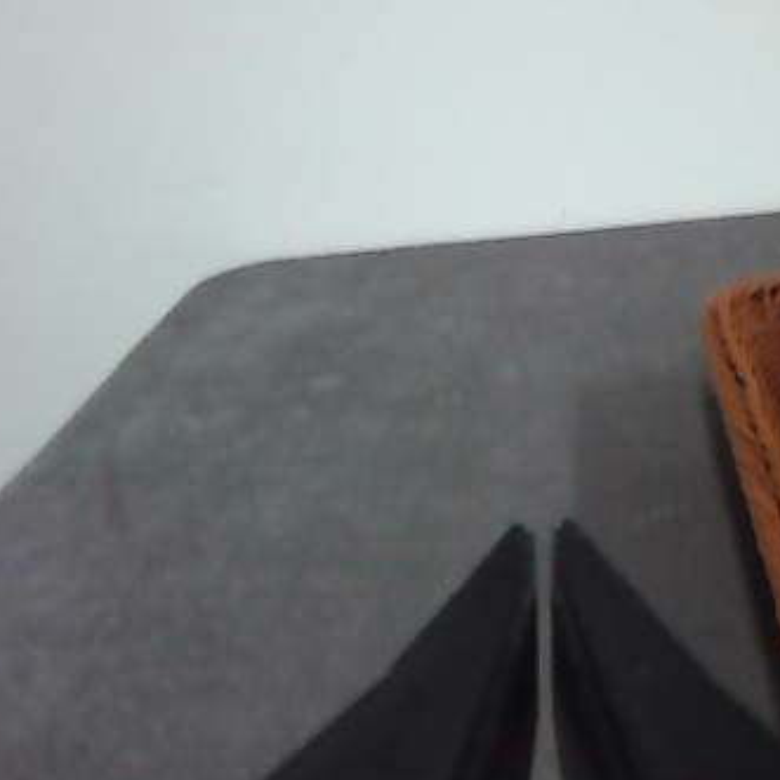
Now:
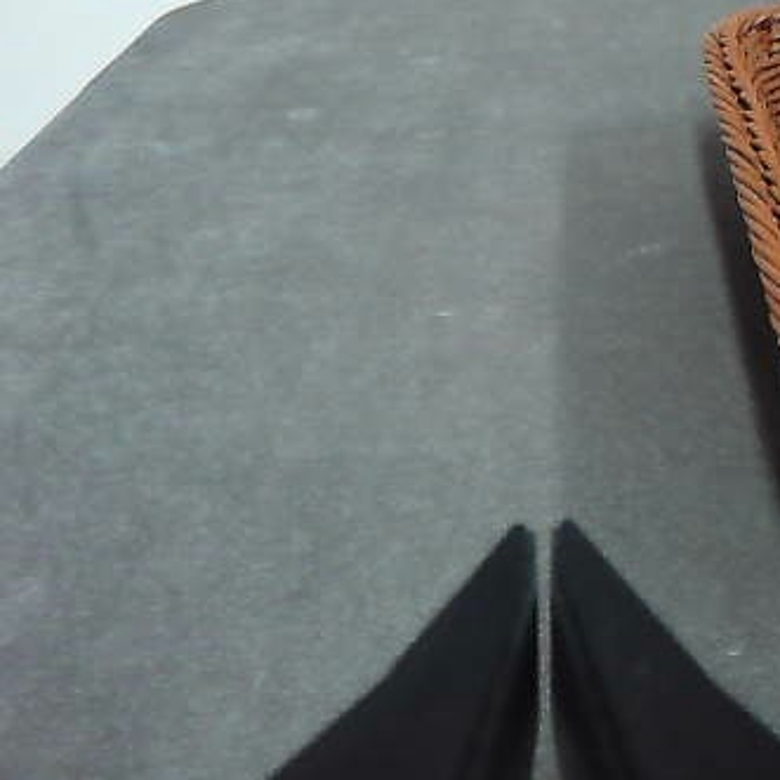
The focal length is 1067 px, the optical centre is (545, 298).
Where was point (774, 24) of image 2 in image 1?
[765, 295]
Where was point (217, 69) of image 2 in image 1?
[246, 338]
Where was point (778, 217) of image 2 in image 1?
[778, 502]
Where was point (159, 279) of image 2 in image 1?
[188, 564]
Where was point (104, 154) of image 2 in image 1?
[138, 431]
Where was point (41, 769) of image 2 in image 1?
out of view
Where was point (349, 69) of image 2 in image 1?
[370, 333]
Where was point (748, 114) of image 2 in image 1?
[744, 391]
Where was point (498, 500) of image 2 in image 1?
out of view
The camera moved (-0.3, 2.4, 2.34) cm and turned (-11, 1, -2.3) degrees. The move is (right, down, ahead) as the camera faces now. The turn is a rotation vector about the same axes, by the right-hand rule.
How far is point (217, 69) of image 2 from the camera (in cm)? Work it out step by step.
In image 1: (246, 338)
Lens distortion: small
With the camera's turn undone = (246, 338) rotated by (11, -1, 2.3) degrees = (225, 119)
Parallax in y = 119 - 69 = 50 px
Pixels from centre = 119 - 298 = -179 px
Depth = (focal length * move down - pixels from centre * move ahead) / parallax = (1067 * 2.4 - (-179) * 2.34) / 50 = (2560.8 - (-418.86)) / 50 = 2979.66 / 50 = 59.6 cm
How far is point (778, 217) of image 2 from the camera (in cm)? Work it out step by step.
In image 1: (778, 502)
Lens distortion: small
With the camera's turn undone = (778, 502) rotated by (11, -1, 2.3) degrees = (750, 303)
Parallax in y = 303 - 217 = 86 px
Pixels from centre = 303 - 298 = 5 px
Depth = (focal length * move down - pixels from centre * move ahead) / parallax = (1067 * 2.4 - 5 * 2.34) / 86 = (2560.8 - 11.7) / 86 = 2549.1 / 86 = 29.6 cm
